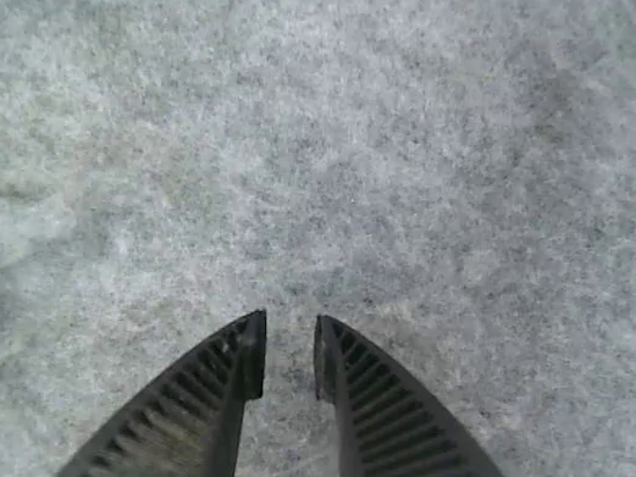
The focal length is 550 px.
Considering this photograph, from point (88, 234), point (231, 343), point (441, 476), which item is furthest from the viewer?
point (88, 234)

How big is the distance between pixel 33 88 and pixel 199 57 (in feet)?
0.136

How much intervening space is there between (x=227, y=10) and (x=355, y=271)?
2.98 inches

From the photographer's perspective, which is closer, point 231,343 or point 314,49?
point 231,343

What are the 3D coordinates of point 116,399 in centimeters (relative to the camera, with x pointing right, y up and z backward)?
(-4.8, -3.9, -13.3)

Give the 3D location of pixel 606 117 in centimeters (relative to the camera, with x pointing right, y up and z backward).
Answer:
(7.9, 3.3, -15.0)

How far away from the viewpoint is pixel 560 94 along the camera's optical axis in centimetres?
15.0

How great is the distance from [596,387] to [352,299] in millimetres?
68

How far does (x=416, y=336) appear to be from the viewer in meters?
0.140

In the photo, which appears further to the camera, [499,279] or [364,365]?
[499,279]

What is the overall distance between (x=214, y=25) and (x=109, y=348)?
3.38 inches

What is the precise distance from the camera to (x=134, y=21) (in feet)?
0.468

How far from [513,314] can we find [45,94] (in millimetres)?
131

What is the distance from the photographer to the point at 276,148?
0.142m

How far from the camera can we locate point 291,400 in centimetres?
13.6

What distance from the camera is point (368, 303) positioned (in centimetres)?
14.0

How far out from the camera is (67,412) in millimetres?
132

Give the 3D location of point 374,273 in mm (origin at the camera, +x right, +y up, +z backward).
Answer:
(14, -9, -141)

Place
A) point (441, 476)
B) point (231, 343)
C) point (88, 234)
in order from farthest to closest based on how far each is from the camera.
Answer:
point (88, 234) → point (231, 343) → point (441, 476)

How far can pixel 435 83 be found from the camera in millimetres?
147

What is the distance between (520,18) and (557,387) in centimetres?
9.9

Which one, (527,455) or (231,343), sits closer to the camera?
(231,343)

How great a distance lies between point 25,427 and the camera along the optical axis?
0.131 metres
